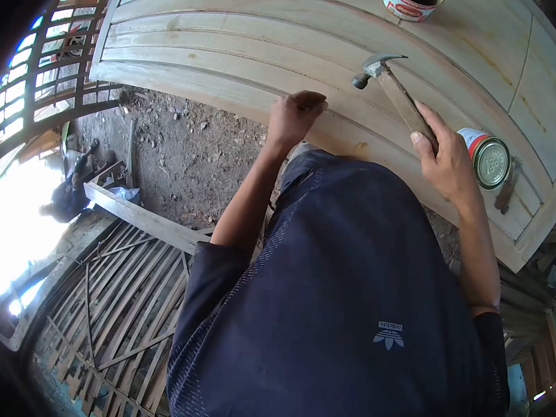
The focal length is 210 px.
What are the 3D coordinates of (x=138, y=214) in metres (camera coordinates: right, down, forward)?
(-1.040, 0.031, 1.330)

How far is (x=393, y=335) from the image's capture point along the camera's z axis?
0.14 m

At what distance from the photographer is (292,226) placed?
27.6cm

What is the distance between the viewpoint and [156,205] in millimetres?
1954

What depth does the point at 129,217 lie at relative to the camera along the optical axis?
54.87 inches

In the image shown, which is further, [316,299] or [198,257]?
[198,257]

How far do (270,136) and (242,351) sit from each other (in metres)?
0.34

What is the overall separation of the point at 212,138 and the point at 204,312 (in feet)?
4.75

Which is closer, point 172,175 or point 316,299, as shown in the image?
point 316,299

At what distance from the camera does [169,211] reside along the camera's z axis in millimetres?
1953

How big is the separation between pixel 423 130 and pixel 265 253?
0.29 meters

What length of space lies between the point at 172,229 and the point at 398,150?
1.30 metres

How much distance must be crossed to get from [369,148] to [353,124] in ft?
0.20

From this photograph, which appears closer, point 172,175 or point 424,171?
point 424,171

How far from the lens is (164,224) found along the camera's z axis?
4.185ft

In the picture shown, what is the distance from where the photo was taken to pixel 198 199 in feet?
5.74

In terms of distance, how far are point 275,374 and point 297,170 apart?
40.3 centimetres

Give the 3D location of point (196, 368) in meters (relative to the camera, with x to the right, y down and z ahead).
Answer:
(-0.081, 0.145, 0.145)

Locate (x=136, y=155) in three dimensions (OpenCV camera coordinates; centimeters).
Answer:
(-143.3, -53.6, 175.0)

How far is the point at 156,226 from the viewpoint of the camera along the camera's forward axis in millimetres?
1313

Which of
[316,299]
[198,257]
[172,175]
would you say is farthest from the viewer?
[172,175]

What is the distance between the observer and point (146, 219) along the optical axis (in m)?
1.33

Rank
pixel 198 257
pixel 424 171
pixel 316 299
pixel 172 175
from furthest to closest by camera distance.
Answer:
pixel 172 175
pixel 198 257
pixel 424 171
pixel 316 299
